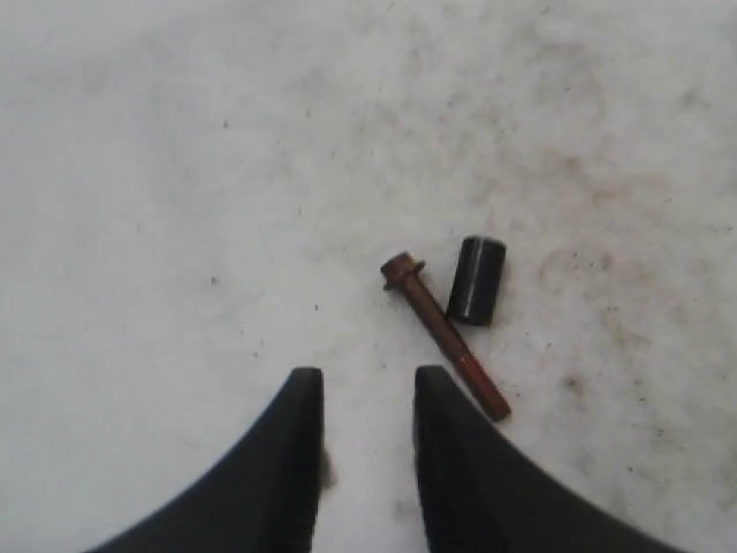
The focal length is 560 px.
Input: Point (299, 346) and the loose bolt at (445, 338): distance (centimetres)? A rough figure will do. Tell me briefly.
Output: Straight line: 6 centimetres.
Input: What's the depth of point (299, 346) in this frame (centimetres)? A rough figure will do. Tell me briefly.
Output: Looks like 23 centimetres.
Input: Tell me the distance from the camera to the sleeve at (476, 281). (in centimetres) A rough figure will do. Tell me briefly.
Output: I'd estimate 22 centimetres.
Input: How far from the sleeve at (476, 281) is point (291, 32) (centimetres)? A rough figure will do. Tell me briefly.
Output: I get 16 centimetres.
